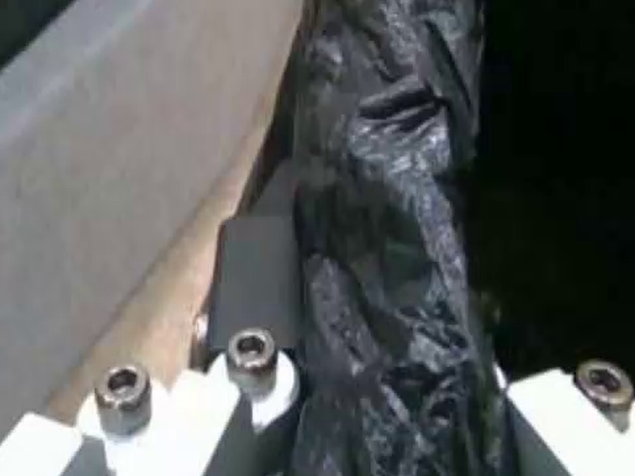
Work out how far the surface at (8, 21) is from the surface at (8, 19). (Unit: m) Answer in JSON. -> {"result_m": 0.001}
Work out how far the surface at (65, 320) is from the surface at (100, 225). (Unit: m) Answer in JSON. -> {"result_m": 0.054}
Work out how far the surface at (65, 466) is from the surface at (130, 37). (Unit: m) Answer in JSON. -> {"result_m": 0.368}
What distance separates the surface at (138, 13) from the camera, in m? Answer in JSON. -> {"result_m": 0.421}
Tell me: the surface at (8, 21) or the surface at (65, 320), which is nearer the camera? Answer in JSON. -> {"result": "surface at (8, 21)"}
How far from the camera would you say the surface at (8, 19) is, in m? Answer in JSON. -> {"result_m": 0.346}
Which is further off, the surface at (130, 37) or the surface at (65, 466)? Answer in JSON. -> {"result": "surface at (130, 37)"}
